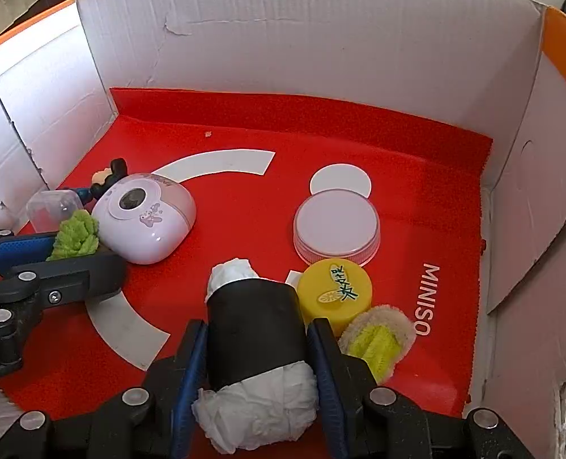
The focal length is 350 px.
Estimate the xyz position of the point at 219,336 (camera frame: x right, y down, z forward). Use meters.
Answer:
(-0.020, 0.034, 0.107)

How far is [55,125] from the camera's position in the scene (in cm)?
19.1

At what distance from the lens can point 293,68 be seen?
17.8 centimetres

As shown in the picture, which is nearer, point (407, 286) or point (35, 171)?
point (407, 286)

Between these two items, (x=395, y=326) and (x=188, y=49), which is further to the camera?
(x=188, y=49)

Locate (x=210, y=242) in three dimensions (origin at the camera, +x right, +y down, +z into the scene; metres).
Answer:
(-0.034, 0.006, 0.163)

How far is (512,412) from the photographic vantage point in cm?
8.3

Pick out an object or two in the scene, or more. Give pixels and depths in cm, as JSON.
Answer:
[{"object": "yellow cap", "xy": [335, 296], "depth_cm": 12.7}, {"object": "cardboard box", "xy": [315, 22], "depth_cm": 15.4}, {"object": "white lid", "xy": [336, 228], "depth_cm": 15.0}]

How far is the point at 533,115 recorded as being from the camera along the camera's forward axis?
0.124 m

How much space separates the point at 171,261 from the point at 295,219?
6.0cm

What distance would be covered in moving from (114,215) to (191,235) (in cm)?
3.9

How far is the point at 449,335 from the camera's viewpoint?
0.123m

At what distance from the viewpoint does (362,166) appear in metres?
0.187

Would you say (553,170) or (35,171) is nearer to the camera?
(553,170)

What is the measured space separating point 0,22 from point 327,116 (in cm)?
138.4

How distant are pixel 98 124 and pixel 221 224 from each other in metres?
0.144

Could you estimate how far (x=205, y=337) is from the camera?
0.355ft

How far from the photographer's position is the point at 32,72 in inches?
6.31
